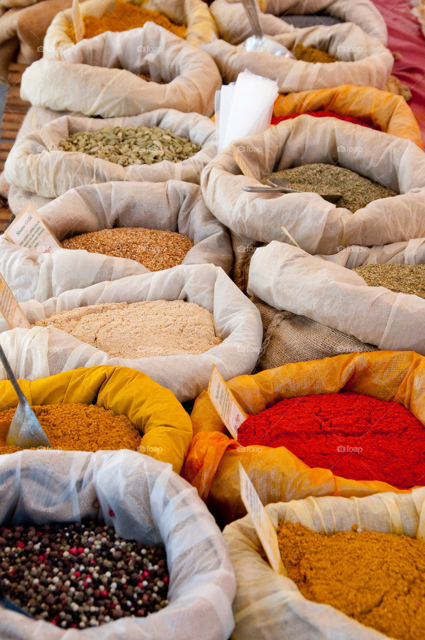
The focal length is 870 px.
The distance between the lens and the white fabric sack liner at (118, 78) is 134.7 cm.
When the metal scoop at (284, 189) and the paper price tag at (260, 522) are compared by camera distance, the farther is the metal scoop.
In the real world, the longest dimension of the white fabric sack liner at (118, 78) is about 31.3 cm.
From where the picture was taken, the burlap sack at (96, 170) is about 120.7 cm away.
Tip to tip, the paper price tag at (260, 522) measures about 9.3 cm.
